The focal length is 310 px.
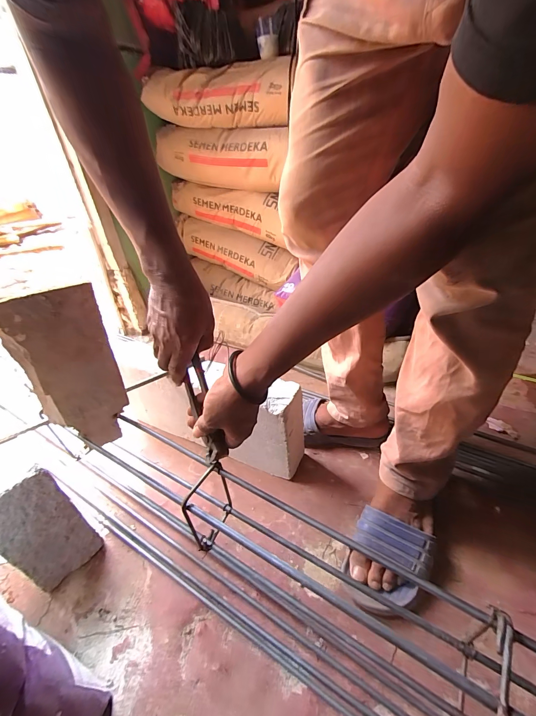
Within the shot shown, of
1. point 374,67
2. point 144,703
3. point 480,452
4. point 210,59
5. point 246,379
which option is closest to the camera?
point 246,379

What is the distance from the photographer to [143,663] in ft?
1.358

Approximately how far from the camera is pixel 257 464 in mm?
632

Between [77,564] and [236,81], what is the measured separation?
1.229 m

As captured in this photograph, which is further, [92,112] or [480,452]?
[92,112]

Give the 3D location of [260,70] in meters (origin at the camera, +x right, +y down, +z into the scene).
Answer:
(-0.021, -0.811, 0.875)

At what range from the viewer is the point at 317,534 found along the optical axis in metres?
0.531

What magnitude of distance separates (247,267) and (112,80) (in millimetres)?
737

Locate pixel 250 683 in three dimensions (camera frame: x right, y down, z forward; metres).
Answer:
(-0.022, 0.409, 0.389)

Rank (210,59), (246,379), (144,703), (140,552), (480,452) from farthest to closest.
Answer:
(210,59) > (480,452) > (140,552) > (144,703) > (246,379)

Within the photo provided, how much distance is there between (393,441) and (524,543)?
0.268 meters

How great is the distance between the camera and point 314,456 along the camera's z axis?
65.6cm

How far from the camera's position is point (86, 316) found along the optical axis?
1.342 ft

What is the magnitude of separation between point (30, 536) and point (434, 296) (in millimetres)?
623

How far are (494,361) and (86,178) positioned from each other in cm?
113.0

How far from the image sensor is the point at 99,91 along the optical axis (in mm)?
986

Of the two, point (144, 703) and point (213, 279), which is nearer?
point (144, 703)

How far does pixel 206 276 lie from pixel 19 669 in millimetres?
1069

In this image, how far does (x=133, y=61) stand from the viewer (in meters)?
1.055

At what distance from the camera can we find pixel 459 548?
0.494 meters

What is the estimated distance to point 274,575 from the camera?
482 mm

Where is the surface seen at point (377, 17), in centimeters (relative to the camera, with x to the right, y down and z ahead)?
(11.2, -34.8, 31.7)
